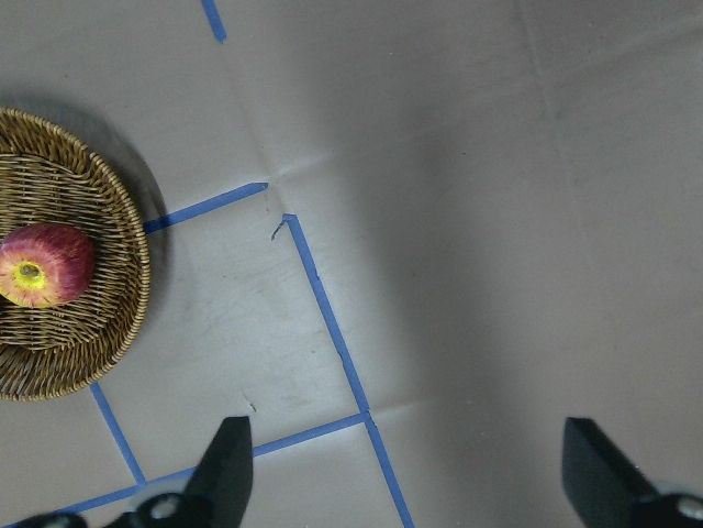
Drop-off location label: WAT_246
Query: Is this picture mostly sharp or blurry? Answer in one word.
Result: Sharp
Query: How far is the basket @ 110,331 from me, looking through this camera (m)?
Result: 0.457 meters
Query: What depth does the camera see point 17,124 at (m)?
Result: 0.407 meters
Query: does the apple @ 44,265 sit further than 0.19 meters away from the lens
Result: yes
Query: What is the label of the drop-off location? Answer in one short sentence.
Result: The drop-off location is labelled WAT_246.
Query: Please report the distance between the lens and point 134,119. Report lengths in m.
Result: 0.429 meters
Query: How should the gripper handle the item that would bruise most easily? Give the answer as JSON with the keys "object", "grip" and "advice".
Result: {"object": "apple", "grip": "gentle", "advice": "Close the fingers slowly around its sides and lift it without squeezing hard."}
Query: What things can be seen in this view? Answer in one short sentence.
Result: There is an apple in a woven basket, strips of blue tape on a grey surface, and two dark gripper fingers.
